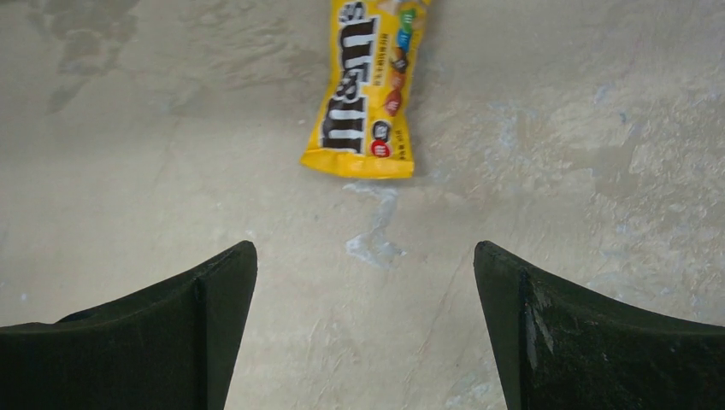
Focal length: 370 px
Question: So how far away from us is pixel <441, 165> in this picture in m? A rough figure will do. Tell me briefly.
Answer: 0.22 m from the camera.

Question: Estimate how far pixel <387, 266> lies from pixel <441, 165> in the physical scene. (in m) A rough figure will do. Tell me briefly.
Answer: It comes to 0.07 m.

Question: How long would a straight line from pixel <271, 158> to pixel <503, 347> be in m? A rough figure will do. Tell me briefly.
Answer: About 0.18 m.

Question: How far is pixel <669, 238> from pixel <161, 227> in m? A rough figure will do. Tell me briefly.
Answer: They're about 0.31 m apart.

